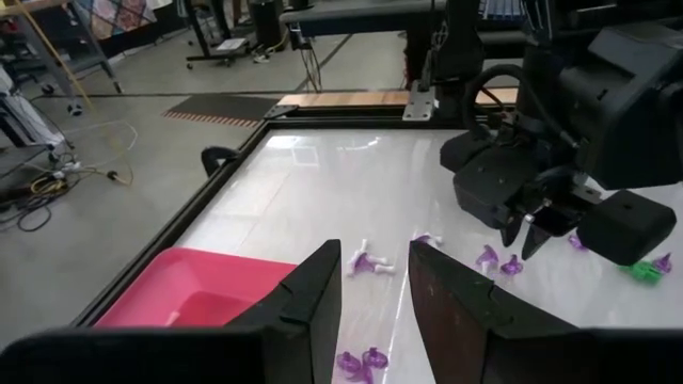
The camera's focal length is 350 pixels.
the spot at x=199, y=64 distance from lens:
438 centimeters
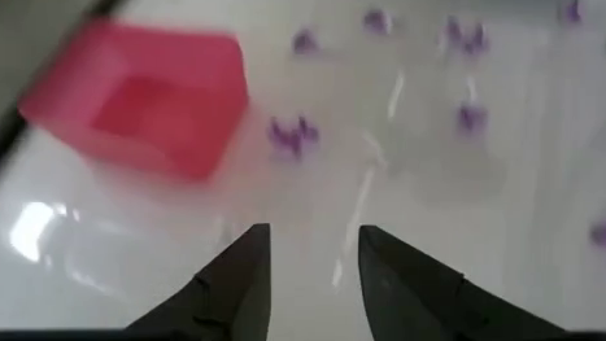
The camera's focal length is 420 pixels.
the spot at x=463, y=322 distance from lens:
6 centimeters
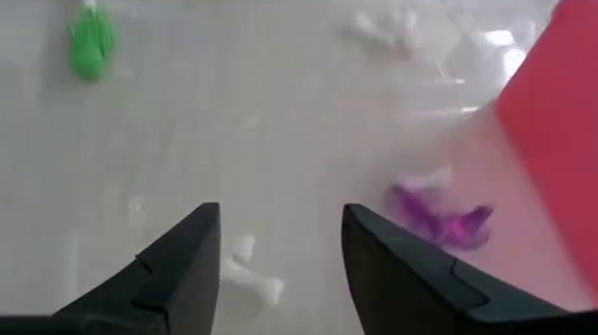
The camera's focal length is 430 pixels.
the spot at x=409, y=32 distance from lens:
22 centimeters
